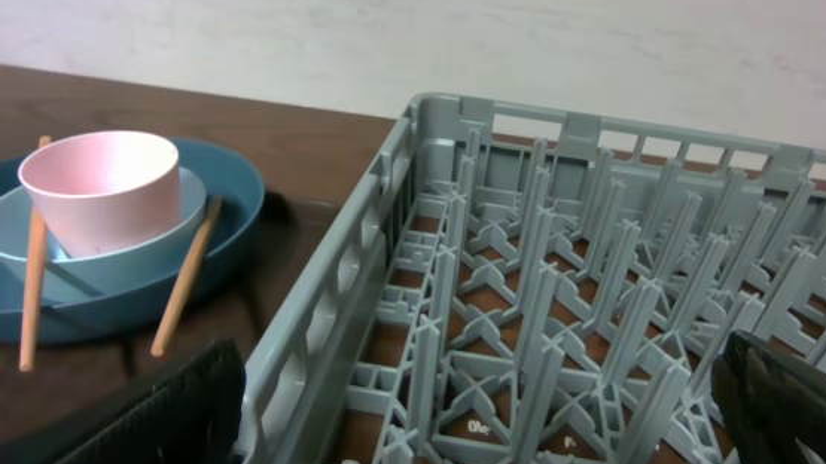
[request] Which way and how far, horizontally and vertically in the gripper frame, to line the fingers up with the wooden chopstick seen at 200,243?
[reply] 16.2 cm to the left; 7.1 cm down
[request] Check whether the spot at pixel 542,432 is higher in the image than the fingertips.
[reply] no
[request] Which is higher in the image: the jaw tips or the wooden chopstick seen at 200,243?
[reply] the wooden chopstick seen at 200,243
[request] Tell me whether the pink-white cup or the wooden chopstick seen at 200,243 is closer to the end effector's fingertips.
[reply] the wooden chopstick
